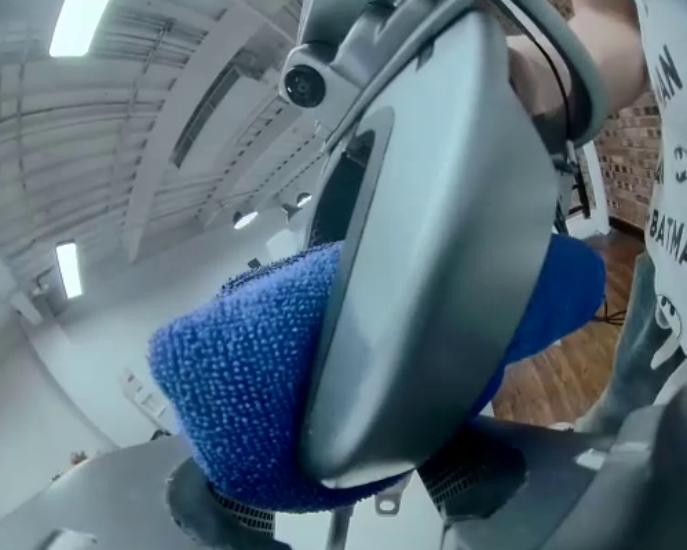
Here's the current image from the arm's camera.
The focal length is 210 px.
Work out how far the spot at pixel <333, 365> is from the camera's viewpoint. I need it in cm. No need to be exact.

5 cm, roughly.

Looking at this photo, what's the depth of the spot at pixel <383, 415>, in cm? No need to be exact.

Looks like 4 cm.

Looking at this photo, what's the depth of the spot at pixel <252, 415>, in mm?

About 42 mm.

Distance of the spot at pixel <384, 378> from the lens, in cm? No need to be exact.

I'd estimate 4 cm.

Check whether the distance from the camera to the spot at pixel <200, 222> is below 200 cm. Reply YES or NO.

NO.

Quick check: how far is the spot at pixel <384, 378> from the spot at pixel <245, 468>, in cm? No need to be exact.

Around 4 cm, point to point.

